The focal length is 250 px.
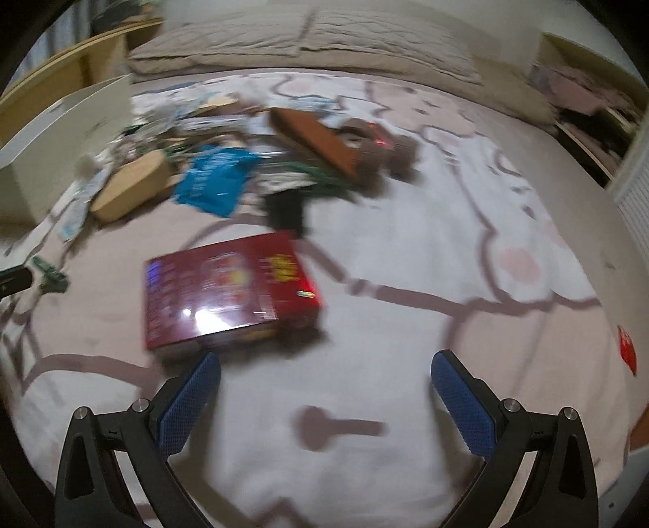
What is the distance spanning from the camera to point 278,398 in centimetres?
10.7

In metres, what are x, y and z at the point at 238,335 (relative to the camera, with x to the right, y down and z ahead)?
(-0.041, 0.026, 0.109)

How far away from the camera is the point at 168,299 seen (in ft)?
0.344

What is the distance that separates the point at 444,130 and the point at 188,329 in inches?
16.78

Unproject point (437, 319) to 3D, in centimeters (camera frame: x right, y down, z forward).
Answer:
(6.7, 2.4, 14.0)

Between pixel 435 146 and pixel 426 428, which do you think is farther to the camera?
pixel 435 146

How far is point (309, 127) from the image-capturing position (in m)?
0.191

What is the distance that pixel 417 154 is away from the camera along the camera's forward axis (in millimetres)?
206

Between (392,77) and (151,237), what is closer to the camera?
(151,237)

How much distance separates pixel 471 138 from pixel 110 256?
494mm

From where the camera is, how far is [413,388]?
115 mm

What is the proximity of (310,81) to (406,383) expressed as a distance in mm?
505

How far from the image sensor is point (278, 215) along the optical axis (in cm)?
15.8

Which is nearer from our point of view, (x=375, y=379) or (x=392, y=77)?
(x=375, y=379)

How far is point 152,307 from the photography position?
0.101 meters

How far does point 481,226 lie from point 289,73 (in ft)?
1.543

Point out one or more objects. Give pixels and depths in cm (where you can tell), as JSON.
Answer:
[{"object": "small red wrapper", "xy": [626, 349]}, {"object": "red box", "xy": [228, 288], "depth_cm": 11.3}]

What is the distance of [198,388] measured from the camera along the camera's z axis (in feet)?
0.269
